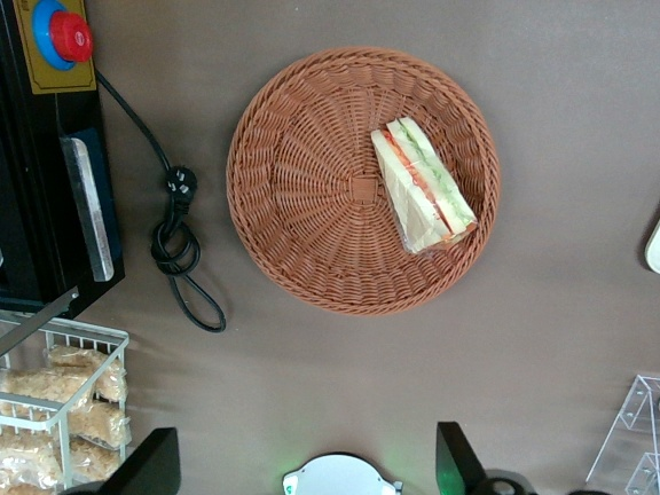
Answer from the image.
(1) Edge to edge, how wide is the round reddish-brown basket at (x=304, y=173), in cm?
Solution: That'd be about 29.2 centimeters.
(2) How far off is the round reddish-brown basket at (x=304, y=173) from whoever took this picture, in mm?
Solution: Looks like 516 millimeters.
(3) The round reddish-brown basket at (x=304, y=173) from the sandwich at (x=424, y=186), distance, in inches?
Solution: Close to 6.1 inches.
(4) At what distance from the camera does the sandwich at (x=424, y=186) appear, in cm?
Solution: Depth: 43.6 centimeters.
